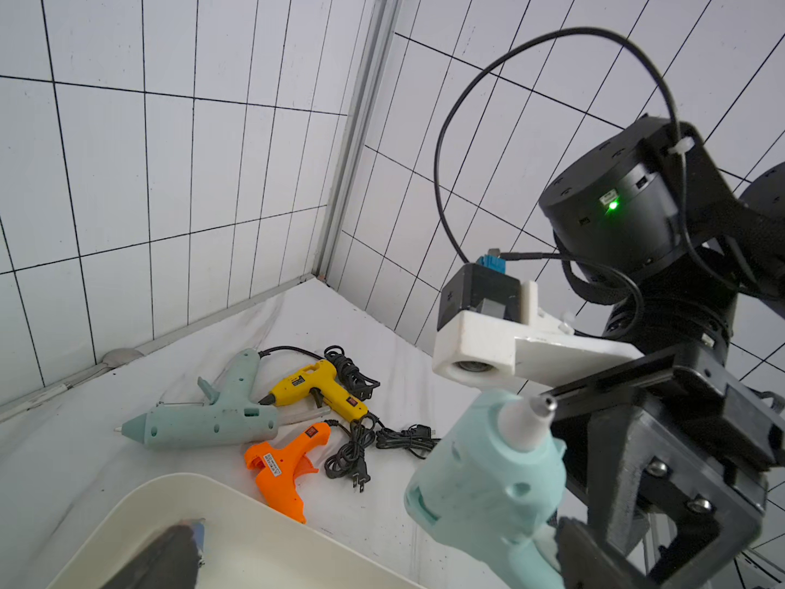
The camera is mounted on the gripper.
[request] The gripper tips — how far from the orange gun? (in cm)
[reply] 34.8
